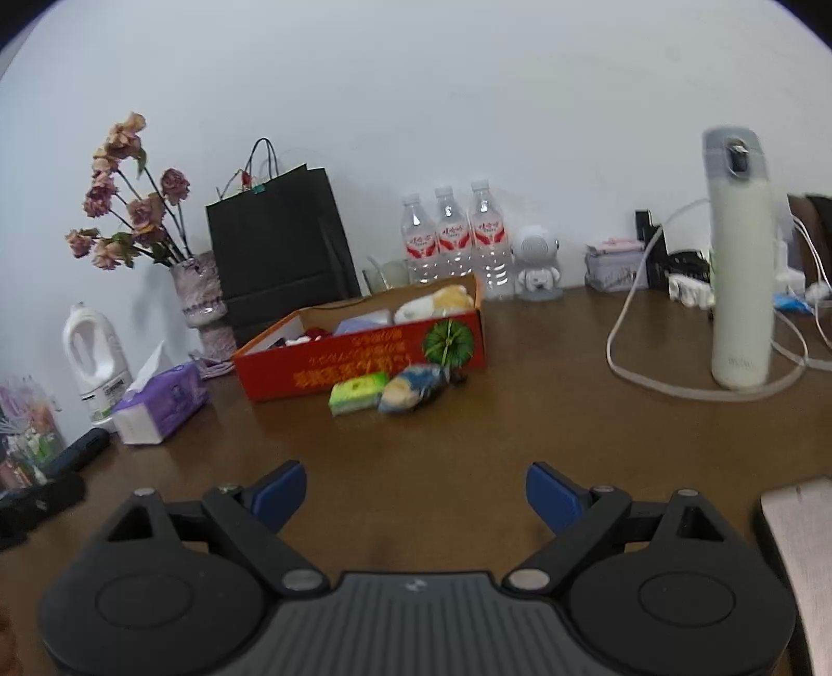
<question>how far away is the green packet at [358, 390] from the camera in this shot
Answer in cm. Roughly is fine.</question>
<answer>40 centimeters</answer>
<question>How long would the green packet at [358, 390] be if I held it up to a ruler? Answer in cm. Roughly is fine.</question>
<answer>6 centimeters</answer>
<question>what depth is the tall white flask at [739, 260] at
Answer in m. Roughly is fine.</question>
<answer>0.22 meters</answer>
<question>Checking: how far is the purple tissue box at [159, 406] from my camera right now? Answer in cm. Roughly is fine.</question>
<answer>44 centimeters</answer>
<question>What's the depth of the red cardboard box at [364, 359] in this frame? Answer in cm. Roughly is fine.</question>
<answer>44 centimeters</answer>
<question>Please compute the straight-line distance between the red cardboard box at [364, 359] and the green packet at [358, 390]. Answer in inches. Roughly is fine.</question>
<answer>2 inches</answer>
